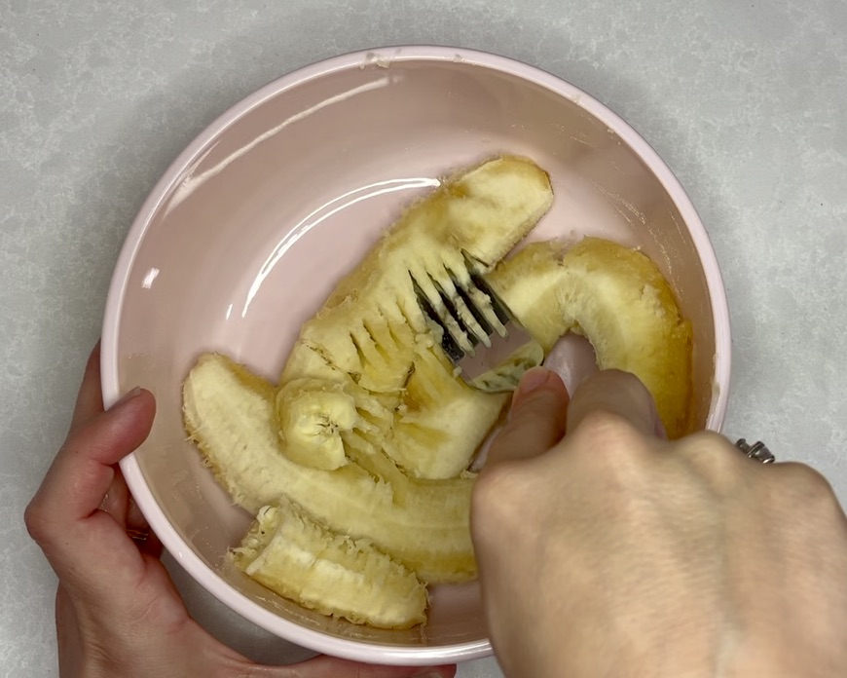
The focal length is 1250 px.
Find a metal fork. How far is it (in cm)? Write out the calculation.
Position in the image: (477, 331)
Edges: (410, 272), (520, 378)
Apparent size = sqrt((520 - 410)**2 + (378 - 272)**2) = 153 px
Physical size ~ 5.3 cm
Distance = focal length * physical size / apparent size = 1250 * 5.3 / 153 = 43.3 cm
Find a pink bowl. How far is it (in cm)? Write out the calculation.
Position in the image: (316, 227)
Edges: (122, 466), (579, 91)
Apparent size = sqrt((579 - 122)**2 + (466 - 91)**2) = 591 px
Physical size ~ 20.3 cm
Distance = focal length * physical size / apparent size = 1250 * 20.3 / 591 = 42.9 cm
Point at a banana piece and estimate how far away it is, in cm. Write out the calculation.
Position in the image: (402, 337)
Edges: (332, 466), (507, 156)
Apparent size = sqrt((507 - 332)**2 + (466 - 156)**2) = 356 px
Physical size ~ 12.4 cm
Distance = focal length * physical size / apparent size = 1250 * 12.4 / 356 = 43.5 cm
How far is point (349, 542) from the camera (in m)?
0.419
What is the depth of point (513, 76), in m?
0.414
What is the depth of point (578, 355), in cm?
44.5
